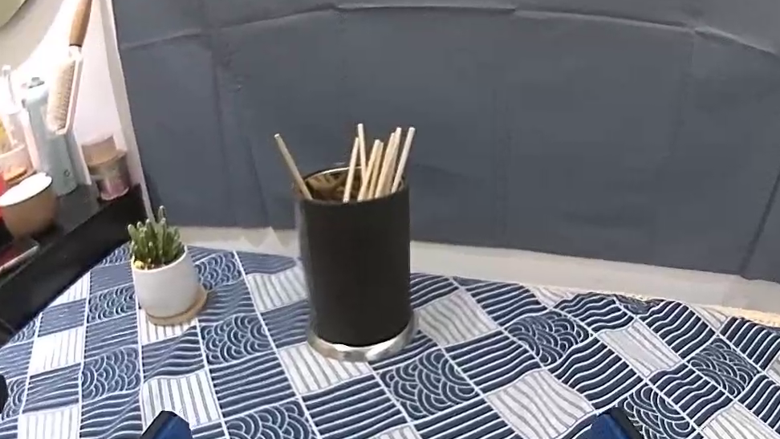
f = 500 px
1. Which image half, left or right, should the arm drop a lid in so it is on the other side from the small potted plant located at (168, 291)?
Right.
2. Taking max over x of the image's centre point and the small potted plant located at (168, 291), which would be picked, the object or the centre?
The centre.
